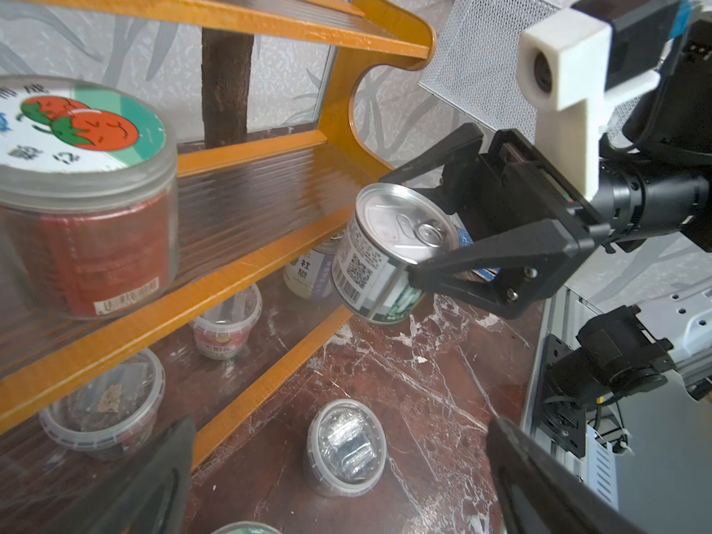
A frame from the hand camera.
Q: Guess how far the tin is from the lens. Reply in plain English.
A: The camera is 0.182 m from the tin.
